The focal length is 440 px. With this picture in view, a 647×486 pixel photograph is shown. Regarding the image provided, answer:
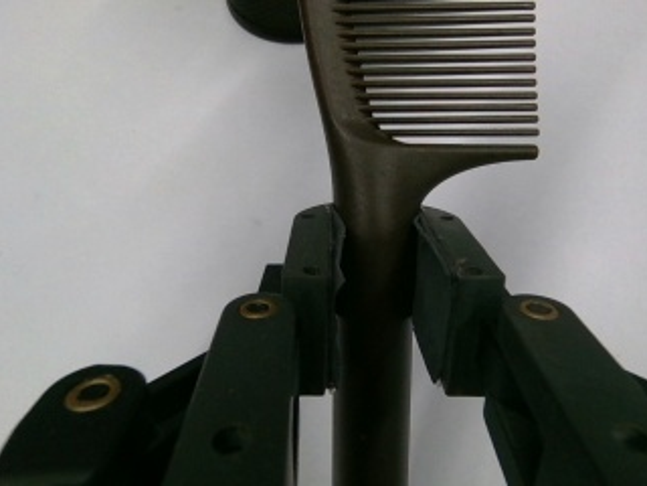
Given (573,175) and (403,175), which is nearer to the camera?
(403,175)

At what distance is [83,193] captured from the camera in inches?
7.84

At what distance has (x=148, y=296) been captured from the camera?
177mm

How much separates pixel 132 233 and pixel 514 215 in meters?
0.158

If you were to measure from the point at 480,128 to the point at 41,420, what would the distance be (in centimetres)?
9.1

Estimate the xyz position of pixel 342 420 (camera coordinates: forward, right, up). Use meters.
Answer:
(0.100, 0.005, -0.040)

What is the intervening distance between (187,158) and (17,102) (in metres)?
0.100

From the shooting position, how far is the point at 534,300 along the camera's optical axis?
0.072 m

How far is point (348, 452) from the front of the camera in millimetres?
99

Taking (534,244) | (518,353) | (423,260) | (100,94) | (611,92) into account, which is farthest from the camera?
(100,94)

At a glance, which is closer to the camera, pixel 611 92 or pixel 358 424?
pixel 358 424

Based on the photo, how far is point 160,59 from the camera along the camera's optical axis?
0.225m

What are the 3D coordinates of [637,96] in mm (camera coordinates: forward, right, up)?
(187, 140, 65)

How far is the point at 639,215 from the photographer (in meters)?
0.167

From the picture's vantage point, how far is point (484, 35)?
94 millimetres

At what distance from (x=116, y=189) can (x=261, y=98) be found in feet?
0.255

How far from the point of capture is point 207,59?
0.726ft
